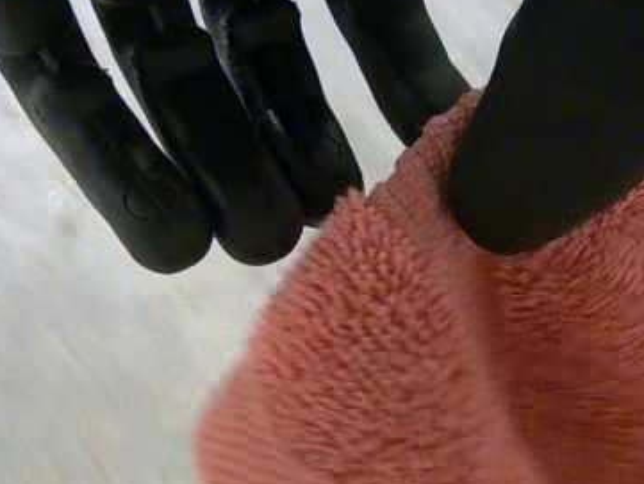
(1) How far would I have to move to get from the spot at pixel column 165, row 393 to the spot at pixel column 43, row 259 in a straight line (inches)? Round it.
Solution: The distance of the spot at pixel column 165, row 393 from the spot at pixel column 43, row 259 is about 5 inches.
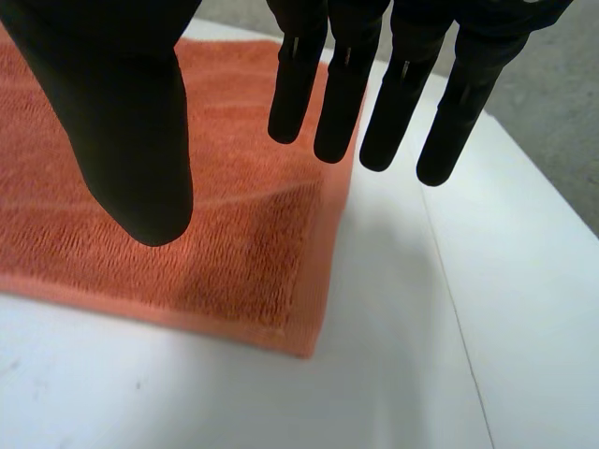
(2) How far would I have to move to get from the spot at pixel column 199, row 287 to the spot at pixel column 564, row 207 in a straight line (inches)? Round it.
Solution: The distance of the spot at pixel column 199, row 287 from the spot at pixel column 564, row 207 is about 11 inches.
